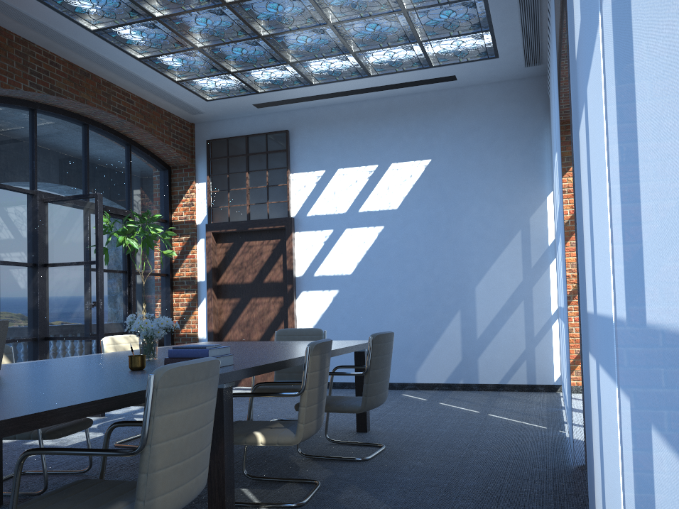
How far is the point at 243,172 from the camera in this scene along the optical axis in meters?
9.32

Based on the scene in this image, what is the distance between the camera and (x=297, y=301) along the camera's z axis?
8963mm

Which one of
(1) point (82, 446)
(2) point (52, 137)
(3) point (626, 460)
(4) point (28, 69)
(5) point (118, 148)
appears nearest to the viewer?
(3) point (626, 460)

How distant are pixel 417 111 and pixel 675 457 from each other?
27.2 feet

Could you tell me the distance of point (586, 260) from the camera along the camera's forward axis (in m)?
2.01

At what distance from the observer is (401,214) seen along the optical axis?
8.58 metres

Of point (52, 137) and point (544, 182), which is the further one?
point (544, 182)

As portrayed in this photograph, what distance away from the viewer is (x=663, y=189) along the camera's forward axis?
2.21 ft

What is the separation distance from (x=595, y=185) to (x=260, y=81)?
23.1 ft

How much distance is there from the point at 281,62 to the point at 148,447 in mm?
6111

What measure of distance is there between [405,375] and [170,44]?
4.97m

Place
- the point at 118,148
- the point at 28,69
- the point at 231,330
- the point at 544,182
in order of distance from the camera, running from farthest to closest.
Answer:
the point at 231,330 > the point at 118,148 > the point at 544,182 > the point at 28,69

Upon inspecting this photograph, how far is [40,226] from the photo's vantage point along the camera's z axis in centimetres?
711

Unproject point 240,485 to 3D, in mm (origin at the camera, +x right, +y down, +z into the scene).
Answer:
(-629, 1466, 3931)

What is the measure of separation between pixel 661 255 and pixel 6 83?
6949 millimetres

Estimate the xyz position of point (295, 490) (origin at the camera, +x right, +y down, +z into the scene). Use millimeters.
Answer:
(-267, 1444, 3792)

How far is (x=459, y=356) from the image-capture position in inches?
322

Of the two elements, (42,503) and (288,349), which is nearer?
(42,503)

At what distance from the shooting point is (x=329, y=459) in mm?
4539

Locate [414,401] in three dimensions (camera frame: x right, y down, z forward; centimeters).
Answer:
(88, 172, 732)

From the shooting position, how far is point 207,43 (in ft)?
22.7

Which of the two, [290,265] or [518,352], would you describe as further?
[290,265]

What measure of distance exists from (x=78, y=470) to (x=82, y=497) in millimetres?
2191
